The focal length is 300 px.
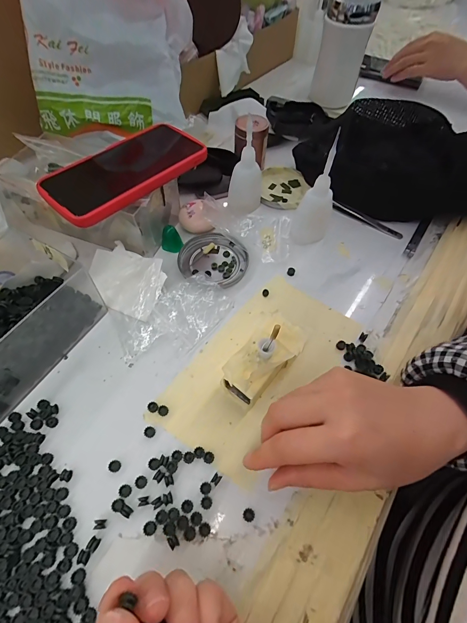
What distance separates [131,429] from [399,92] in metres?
0.774

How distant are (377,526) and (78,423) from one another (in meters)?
0.251

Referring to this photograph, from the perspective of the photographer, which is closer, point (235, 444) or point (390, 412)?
point (390, 412)

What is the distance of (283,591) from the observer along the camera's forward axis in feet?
0.673

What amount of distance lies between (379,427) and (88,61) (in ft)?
1.650

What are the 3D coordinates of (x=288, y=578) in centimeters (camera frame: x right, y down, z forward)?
(3.8, 18.4, 20.9)

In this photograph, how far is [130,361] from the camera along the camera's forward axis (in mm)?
289

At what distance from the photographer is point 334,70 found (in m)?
0.561

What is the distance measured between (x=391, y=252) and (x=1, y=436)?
43.9cm

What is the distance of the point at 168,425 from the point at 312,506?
12.9 cm

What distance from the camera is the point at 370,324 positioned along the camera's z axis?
316 millimetres

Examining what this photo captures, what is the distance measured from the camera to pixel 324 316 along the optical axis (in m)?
0.321

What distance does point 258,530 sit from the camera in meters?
0.224

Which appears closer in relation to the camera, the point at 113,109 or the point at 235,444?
the point at 235,444

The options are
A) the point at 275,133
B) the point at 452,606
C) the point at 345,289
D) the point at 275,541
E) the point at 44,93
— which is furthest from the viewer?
the point at 275,133

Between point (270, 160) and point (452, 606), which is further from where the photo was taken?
point (270, 160)

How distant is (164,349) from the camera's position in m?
0.293

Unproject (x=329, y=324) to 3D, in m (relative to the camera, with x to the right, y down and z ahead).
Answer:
(0.100, 0.013, 0.316)

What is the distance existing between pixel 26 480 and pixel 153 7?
54.2cm

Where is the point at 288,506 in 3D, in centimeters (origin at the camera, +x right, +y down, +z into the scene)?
(4.2, 14.9, 23.2)

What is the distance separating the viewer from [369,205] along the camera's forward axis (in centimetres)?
38.8

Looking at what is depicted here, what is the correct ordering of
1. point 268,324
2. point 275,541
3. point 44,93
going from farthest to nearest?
point 44,93
point 268,324
point 275,541

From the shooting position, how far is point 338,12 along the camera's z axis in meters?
0.458
